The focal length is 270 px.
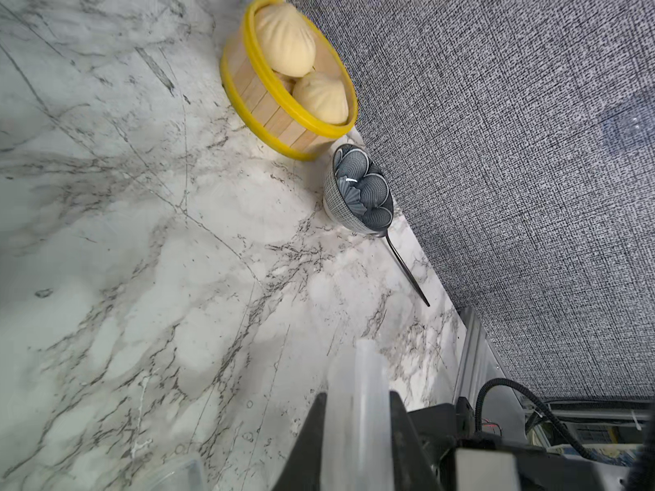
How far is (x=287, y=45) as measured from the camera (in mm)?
317

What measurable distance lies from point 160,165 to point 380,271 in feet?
0.98

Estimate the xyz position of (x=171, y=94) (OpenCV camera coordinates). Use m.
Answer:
(-0.143, -0.131, 0.269)

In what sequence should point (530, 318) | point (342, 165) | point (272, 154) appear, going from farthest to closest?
point (530, 318) → point (342, 165) → point (272, 154)

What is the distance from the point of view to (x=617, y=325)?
46.2 cm

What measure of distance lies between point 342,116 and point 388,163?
0.24 meters

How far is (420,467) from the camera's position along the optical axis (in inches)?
2.39

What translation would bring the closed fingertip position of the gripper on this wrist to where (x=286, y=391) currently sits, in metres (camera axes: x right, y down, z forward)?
(-0.045, 0.076, 0.163)

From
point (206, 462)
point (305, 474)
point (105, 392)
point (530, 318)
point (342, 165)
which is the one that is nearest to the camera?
point (305, 474)

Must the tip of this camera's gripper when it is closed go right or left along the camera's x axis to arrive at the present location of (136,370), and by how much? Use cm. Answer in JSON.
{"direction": "left", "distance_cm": 13.3}

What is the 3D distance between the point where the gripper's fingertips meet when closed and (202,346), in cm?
16.7

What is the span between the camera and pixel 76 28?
23.1cm

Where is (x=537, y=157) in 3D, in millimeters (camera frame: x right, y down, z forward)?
(348, -136, 429)

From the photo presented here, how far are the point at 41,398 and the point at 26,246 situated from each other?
0.08m

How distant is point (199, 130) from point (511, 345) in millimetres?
703

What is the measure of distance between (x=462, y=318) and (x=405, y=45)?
521 millimetres

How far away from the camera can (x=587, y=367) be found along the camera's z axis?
0.52 meters

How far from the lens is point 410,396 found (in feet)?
1.24

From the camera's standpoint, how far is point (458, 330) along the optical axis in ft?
1.74

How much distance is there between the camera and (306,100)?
33.6 centimetres

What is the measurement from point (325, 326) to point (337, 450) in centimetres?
24.0

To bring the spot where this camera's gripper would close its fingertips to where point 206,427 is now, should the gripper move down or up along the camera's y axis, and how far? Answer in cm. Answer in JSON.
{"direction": "down", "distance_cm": 7.4}

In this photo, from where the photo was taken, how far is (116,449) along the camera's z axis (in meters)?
0.17

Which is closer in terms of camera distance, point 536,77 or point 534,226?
point 536,77

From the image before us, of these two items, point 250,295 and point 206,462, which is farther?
point 250,295

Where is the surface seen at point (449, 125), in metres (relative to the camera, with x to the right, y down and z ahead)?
(0.220, -0.201, 0.481)

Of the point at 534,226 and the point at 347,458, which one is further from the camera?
the point at 534,226
